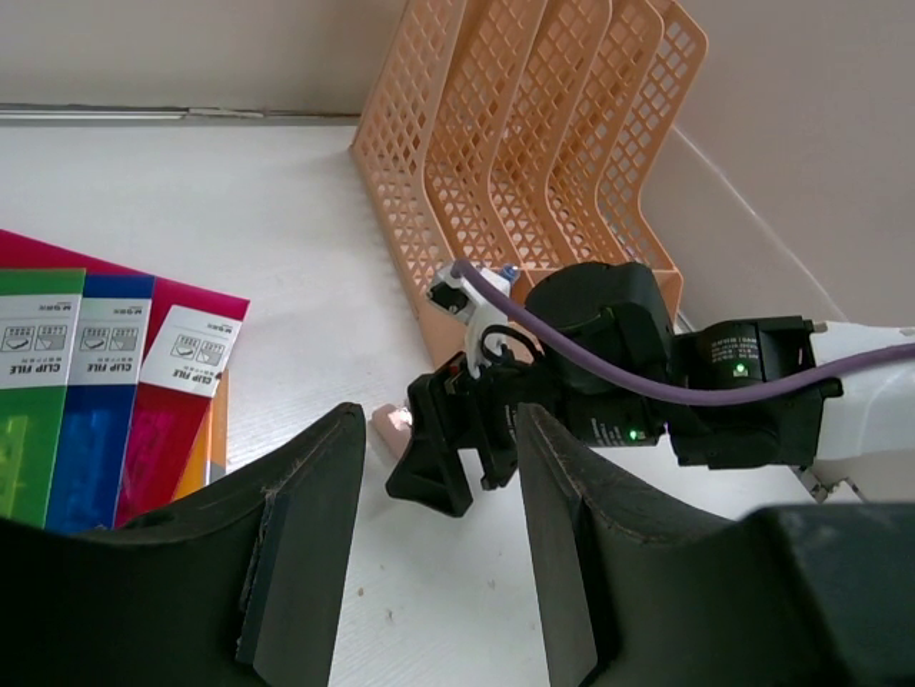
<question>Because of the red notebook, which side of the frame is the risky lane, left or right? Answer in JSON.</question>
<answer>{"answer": "left"}</answer>
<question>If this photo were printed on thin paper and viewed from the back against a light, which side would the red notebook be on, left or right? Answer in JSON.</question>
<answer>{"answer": "right"}</answer>
